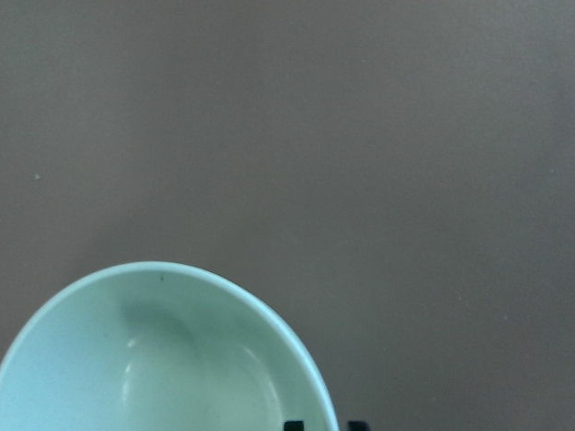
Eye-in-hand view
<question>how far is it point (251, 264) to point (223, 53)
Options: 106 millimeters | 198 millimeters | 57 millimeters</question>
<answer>106 millimeters</answer>
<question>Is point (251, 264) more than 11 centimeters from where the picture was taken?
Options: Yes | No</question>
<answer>Yes</answer>
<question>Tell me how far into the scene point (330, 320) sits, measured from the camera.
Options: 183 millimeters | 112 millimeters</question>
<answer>183 millimeters</answer>
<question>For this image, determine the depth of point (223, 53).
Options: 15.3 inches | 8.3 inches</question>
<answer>8.3 inches</answer>
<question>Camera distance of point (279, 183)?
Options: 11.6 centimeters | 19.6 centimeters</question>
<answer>19.6 centimeters</answer>
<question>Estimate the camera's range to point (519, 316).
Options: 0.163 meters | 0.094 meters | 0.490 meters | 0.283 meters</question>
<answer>0.163 meters</answer>
